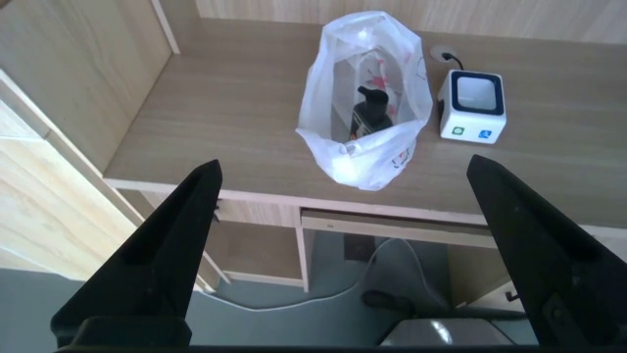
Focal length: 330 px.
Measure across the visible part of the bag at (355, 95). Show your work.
Actual size ~ 19.6 cm
Endpoints: (306, 79), (427, 119)
Size in pixels = sqrt((427 - 306)**2 + (119 - 79)**2) = 127 px
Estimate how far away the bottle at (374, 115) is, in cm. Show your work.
Actual size ~ 5.2 cm
Endpoints: (352, 112), (389, 117)
Size in pixels = sqrt((389 - 352)**2 + (117 - 112)**2) = 37 px
Depth = focal length * actual size / size in pixels = 330 * 5.2 / 37 = 46.4 cm
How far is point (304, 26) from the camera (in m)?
0.748
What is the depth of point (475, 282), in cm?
93.5
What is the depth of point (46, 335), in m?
1.063
